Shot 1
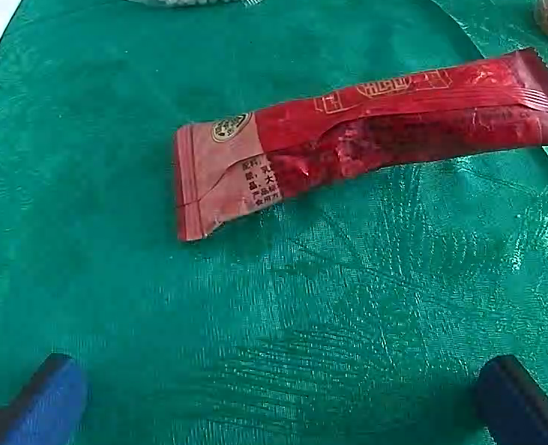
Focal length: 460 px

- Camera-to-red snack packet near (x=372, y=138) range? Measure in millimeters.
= 126
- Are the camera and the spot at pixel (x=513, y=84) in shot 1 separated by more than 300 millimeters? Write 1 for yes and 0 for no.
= 0
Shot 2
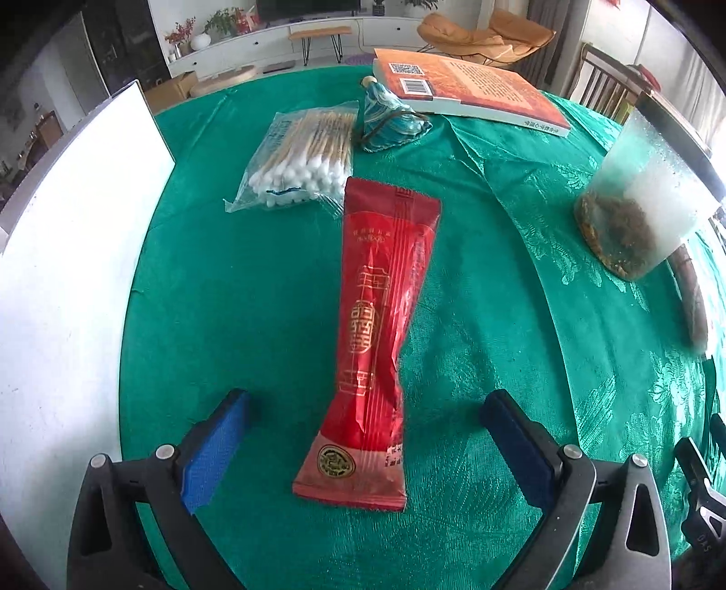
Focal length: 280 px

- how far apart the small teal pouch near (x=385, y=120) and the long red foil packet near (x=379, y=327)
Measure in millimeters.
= 135
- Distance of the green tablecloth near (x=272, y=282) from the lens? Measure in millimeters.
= 133
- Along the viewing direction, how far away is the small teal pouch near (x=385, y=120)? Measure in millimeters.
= 144
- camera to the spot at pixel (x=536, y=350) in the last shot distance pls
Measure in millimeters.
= 118
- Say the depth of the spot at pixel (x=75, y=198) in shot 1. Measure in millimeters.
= 146
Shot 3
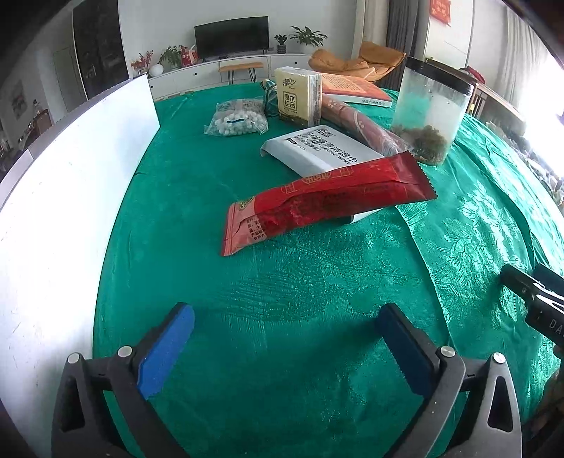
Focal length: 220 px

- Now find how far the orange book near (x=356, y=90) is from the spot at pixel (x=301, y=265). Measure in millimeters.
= 351
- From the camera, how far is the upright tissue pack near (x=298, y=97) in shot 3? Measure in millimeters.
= 200
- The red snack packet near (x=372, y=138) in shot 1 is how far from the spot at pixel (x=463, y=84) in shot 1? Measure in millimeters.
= 35
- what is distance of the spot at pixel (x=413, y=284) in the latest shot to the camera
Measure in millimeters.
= 120
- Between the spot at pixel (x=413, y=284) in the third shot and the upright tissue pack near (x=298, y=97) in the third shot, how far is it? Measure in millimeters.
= 214
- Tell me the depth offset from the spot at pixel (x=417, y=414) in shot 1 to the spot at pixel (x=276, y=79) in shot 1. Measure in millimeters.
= 77
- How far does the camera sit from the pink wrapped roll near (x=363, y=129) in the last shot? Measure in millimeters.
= 187
